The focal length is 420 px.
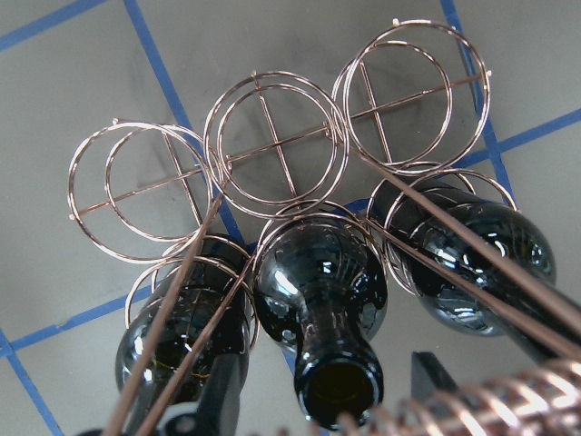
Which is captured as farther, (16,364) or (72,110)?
(16,364)

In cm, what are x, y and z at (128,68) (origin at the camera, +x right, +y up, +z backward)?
(-13.6, 12.4, -34.9)

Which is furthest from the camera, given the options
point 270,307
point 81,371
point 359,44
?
point 81,371

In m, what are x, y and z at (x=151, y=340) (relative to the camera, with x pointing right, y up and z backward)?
(-0.072, -0.062, -0.214)

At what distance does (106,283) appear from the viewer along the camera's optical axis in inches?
15.21

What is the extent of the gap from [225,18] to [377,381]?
30.3 cm

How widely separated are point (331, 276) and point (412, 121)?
20.7 centimetres

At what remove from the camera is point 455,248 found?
0.705 ft

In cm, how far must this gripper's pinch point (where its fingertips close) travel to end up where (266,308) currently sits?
6.7

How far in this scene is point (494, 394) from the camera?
0.492 ft

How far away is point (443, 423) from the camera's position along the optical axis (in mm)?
134

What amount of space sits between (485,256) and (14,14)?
392mm

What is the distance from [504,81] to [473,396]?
315 mm

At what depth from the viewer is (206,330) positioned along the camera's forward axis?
0.717 feet

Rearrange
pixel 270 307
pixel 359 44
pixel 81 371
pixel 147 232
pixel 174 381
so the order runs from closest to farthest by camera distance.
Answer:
pixel 174 381, pixel 270 307, pixel 359 44, pixel 147 232, pixel 81 371

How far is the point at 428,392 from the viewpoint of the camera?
0.472 feet

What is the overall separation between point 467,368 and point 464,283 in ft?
0.824

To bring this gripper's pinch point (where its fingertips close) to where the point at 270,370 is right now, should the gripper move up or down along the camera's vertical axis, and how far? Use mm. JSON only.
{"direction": "down", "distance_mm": 89}

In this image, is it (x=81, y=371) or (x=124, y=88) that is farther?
(x=81, y=371)

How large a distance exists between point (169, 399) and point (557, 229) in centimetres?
36.2

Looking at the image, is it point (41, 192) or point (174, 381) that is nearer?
point (174, 381)

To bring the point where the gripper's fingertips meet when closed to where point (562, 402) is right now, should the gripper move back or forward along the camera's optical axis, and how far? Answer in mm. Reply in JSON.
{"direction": "back", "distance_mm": 43}

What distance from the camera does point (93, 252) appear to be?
380 millimetres

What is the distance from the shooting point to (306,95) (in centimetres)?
34.8

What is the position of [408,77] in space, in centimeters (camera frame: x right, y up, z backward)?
(9.7, 11.8, -35.5)

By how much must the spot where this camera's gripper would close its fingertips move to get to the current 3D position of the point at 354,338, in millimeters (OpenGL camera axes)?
(13, 11, -5)

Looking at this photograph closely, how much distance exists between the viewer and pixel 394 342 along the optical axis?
0.403 meters
